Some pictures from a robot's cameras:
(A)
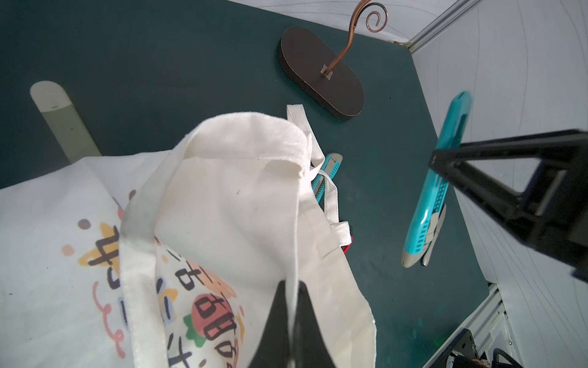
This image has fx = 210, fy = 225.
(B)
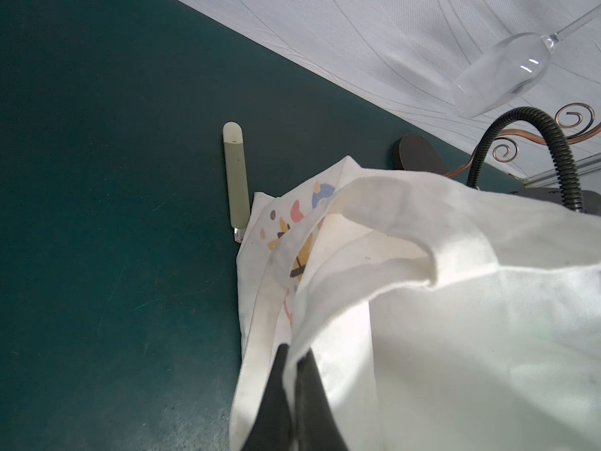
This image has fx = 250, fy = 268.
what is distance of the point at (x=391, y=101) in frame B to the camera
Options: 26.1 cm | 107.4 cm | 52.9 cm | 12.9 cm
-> 52.9 cm
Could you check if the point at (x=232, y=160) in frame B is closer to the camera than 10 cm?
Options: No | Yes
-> No
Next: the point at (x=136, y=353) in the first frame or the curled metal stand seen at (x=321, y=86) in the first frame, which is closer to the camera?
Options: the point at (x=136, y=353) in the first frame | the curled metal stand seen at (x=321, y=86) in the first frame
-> the point at (x=136, y=353) in the first frame
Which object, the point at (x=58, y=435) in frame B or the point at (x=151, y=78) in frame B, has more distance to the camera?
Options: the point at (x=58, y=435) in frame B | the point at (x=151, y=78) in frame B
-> the point at (x=151, y=78) in frame B
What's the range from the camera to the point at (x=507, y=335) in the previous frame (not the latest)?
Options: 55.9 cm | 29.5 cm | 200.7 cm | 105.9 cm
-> 55.9 cm
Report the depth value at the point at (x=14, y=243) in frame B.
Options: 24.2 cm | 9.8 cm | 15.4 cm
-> 24.2 cm
